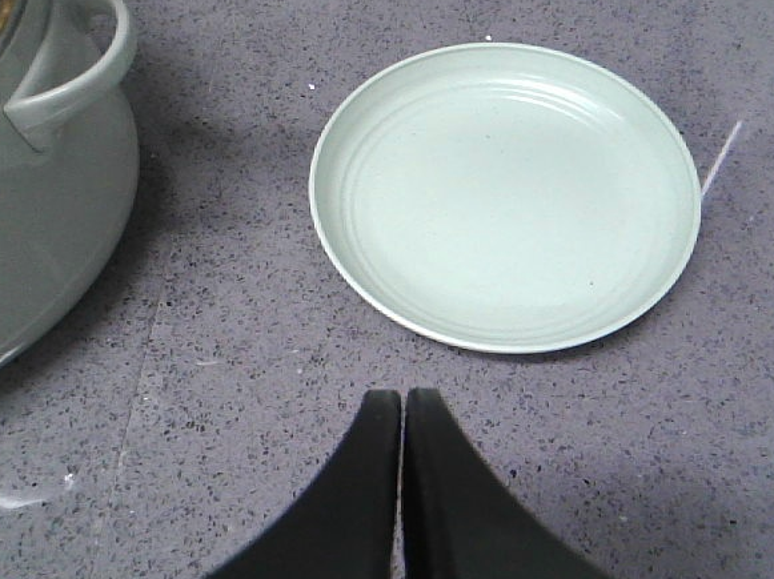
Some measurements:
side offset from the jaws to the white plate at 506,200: 2 in right
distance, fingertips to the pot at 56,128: 8 in
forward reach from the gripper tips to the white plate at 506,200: 10 in
